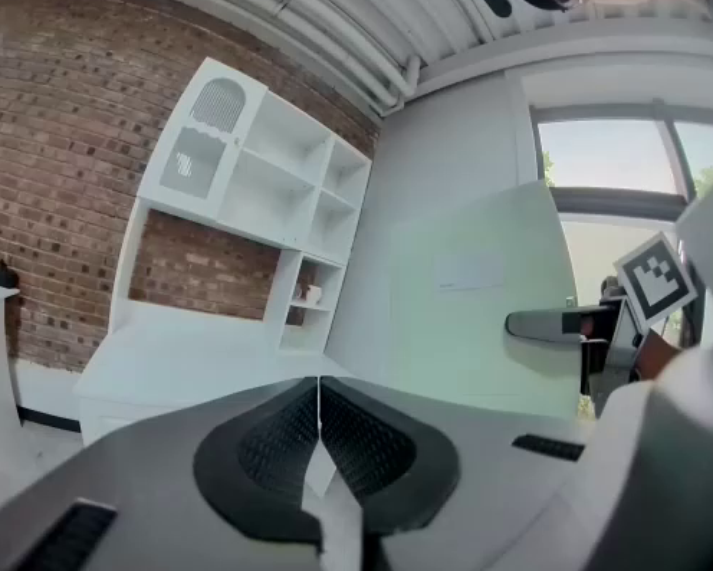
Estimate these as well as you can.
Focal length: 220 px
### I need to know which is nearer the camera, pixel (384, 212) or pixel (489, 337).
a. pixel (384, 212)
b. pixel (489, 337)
b

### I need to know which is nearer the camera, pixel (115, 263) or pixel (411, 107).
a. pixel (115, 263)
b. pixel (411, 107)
a

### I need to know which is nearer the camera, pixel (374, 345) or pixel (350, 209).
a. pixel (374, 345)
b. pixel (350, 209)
b

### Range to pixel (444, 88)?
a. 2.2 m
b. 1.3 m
b

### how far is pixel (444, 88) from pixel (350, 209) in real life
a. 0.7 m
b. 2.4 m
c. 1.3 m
c

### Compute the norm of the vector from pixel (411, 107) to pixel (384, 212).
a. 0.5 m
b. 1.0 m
b

